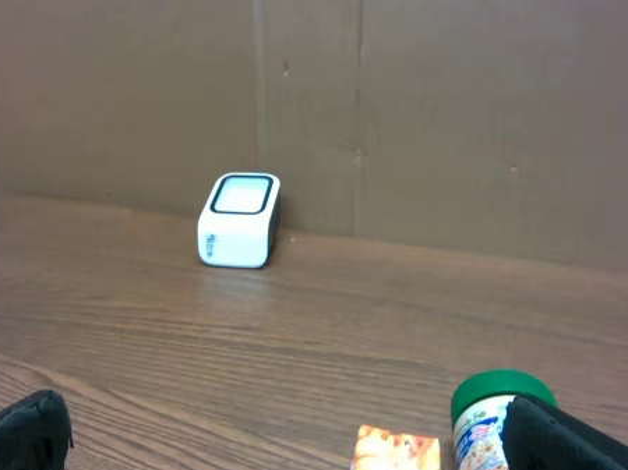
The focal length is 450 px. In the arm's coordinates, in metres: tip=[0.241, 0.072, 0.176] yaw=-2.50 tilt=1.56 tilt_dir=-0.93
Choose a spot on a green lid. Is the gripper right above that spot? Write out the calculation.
Green lid: at (496, 382)
Spot straight below the gripper: below the image
Error right in the image ≈ 0.125 m
Error up in the image ≈ 0.147 m
Image right, in the arm's axes = (cos(yaw), sin(yaw)) = (cos(-2.50), sin(-2.50)) = (-0.801, -0.598)
Image up, in the arm's axes = (-sin(yaw), cos(yaw)) = (0.598, -0.801)
Move = error right × image right + error up × image up = 0.125 × (-0.801, -0.598) + 0.147 × (0.598, -0.801) = (-0.012, -0.192) m
Target = tip + move = (0.241, 0.072) + (-0.012, -0.192) = (0.229, -0.120) m
Distance to move = √((-0.012)² + (-0.192)²) = 0.192 m
Lined up (within 0.02 m)? 0.192 ≥ 0.02, so no
